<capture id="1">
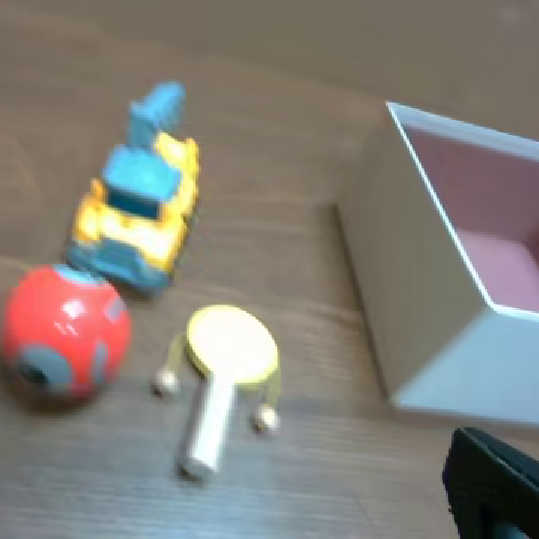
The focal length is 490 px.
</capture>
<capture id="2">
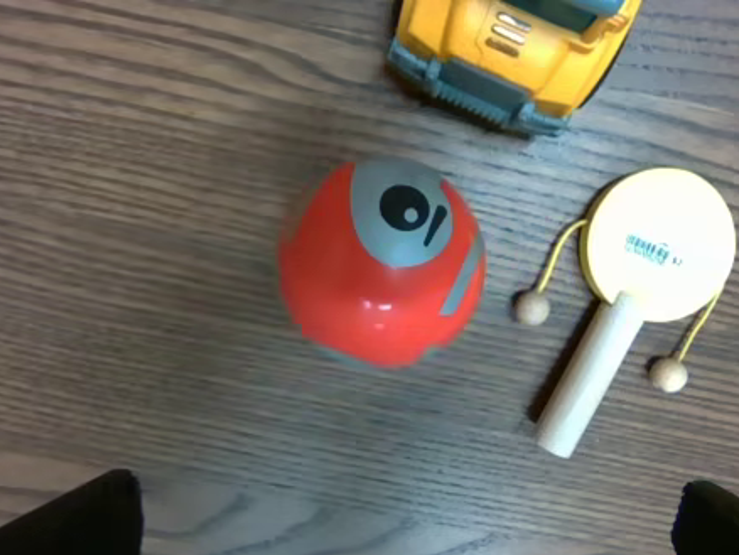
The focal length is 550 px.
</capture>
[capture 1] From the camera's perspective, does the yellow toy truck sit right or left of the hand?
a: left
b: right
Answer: a
